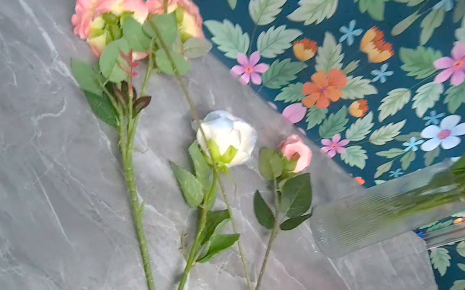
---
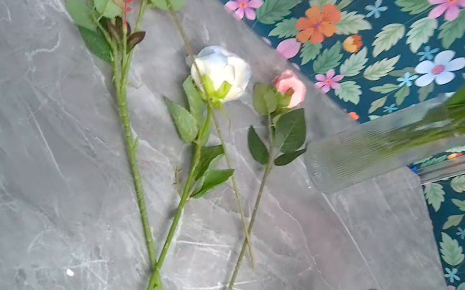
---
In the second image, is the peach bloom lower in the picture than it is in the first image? No
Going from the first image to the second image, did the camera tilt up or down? Down
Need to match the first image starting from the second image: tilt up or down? Up
